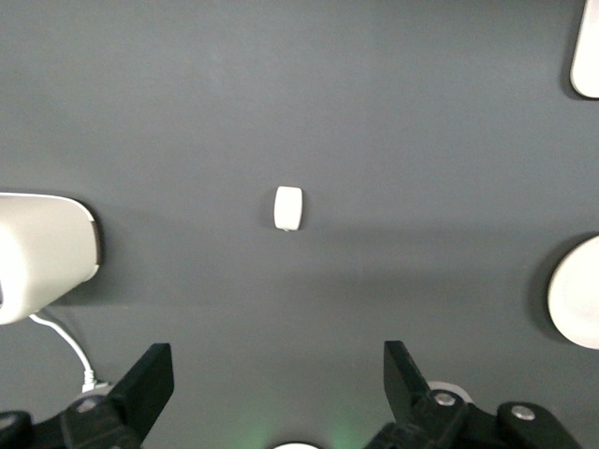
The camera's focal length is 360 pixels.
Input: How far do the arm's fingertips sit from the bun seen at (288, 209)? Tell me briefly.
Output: Looks like 362 millimeters.
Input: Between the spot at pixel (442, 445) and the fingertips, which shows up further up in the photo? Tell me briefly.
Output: In the photo, the fingertips appear further up.
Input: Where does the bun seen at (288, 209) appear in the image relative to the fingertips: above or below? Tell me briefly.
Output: In the image, the bun seen at (288, 209) is above the fingertips.
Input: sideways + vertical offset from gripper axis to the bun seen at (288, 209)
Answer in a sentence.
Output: Go 10 millimeters left and 59 millimeters up.
